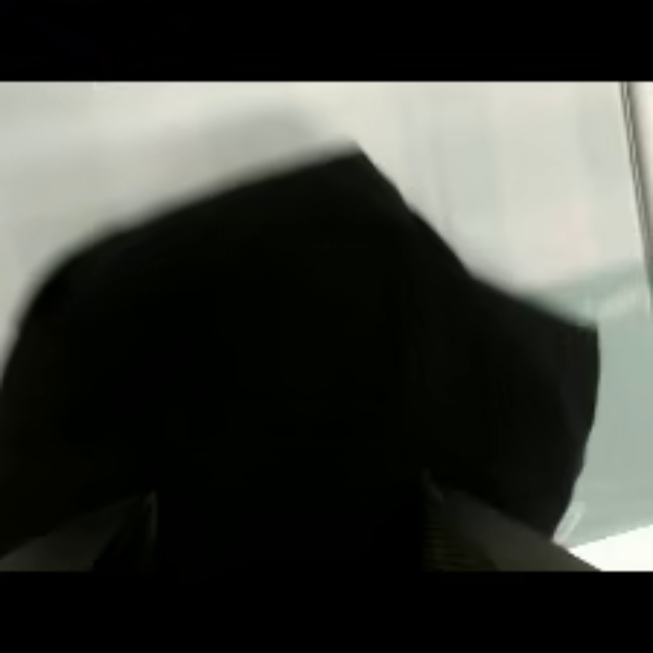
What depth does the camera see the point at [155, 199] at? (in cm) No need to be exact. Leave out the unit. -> 29
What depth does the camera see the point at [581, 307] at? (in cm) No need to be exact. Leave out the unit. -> 34
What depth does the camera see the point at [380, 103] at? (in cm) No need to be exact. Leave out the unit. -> 30
